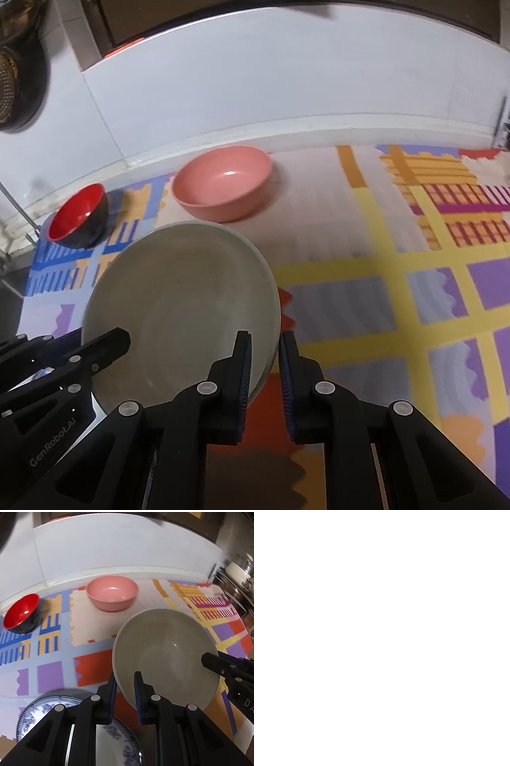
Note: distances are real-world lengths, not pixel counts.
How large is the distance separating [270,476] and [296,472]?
0.021 metres

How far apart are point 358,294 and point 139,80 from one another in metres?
0.408

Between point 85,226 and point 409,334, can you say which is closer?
point 409,334

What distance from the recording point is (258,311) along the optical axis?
5.84 inches

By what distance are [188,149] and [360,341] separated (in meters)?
0.375

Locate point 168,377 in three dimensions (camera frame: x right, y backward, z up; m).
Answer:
(-0.061, -0.157, -0.084)

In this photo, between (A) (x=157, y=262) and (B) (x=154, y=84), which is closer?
(A) (x=157, y=262)

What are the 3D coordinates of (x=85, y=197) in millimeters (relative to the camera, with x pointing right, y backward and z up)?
(-294, -370, 103)

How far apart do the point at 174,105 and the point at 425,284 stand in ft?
1.342

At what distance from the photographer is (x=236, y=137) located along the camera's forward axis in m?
0.382

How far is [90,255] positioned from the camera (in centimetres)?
35.1

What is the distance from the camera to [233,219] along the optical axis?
12.19 inches

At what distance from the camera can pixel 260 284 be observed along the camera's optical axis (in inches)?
5.47

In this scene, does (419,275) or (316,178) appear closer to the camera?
(419,275)

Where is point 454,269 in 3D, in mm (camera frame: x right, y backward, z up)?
(221, -225, -13)

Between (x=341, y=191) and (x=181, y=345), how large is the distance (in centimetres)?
27.3

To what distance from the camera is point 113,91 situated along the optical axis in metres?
0.297

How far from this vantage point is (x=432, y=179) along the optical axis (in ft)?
1.025

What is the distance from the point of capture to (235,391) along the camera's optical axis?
77 millimetres

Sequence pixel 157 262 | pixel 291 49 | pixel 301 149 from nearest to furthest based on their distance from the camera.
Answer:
pixel 157 262 → pixel 291 49 → pixel 301 149

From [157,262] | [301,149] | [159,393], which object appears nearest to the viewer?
[159,393]

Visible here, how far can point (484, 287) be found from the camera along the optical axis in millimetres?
201

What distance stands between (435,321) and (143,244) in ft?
0.862
